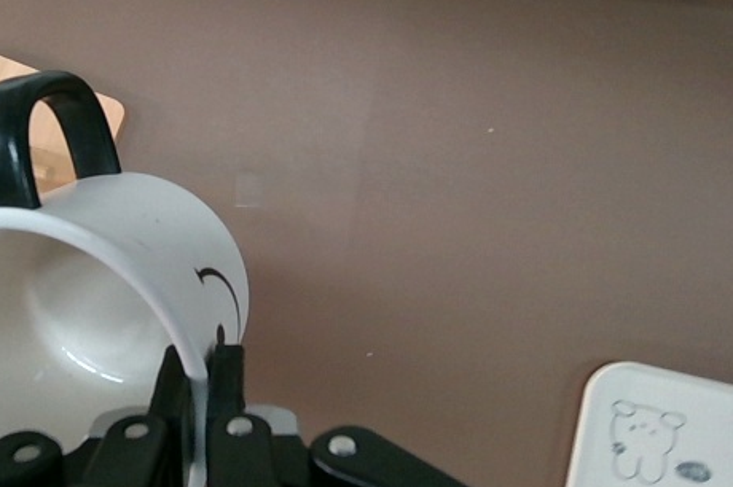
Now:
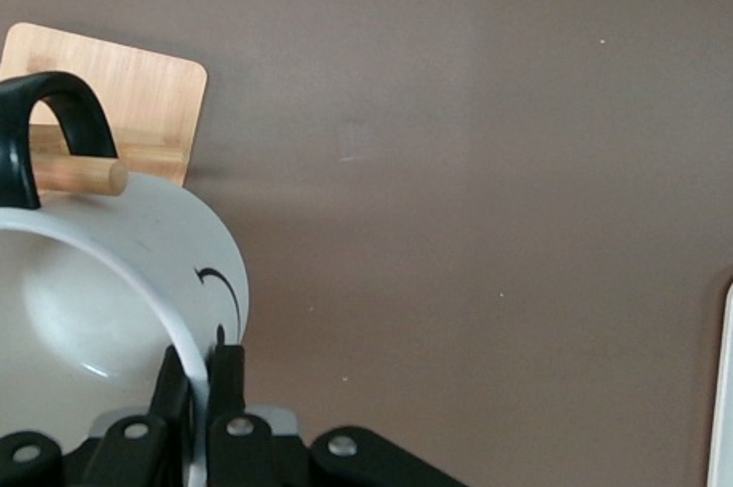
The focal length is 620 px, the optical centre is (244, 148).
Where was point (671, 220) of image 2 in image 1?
[540, 306]
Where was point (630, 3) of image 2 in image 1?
[520, 99]
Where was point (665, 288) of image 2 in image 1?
[528, 371]
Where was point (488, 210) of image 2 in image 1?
[366, 272]
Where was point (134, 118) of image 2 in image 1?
[55, 143]
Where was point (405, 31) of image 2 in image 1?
[309, 97]
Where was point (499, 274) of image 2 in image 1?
[370, 334]
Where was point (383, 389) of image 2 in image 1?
hidden
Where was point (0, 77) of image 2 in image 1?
out of view
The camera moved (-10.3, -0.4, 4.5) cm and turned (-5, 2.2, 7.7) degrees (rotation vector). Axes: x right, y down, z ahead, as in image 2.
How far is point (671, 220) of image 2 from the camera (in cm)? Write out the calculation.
In image 1: (540, 306)
Lens distortion: small
Corrected for the turn = (540, 306) rotated by (5, -2.2, -7.7) degrees = (521, 210)
Disparity in x = 521 - 671 = -150 px
Pixels from centre = 521 - 244 = 277 px
Depth = (focal length * move right - pixels from centre * move ahead) / disparity = (620 * (-10.3) - 277 * 4.5) / (-150) = (-6386 - 1246.5) / (-150) = -7632.5 / (-150) = 50.9 cm
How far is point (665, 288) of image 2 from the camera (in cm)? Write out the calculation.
In image 1: (528, 371)
Lens distortion: small
Corrected for the turn = (528, 371) rotated by (5, -2.2, -7.7) degrees = (516, 272)
Disparity in x = 516 - 665 = -149 px
Pixels from centre = 516 - 244 = 272 px
Depth = (focal length * move right - pixels from centre * move ahead) / disparity = (620 * (-10.3) - 272 * 4.5) / (-149) = (-6386 - 1224) / (-149) = -7610 / (-149) = 51.1 cm
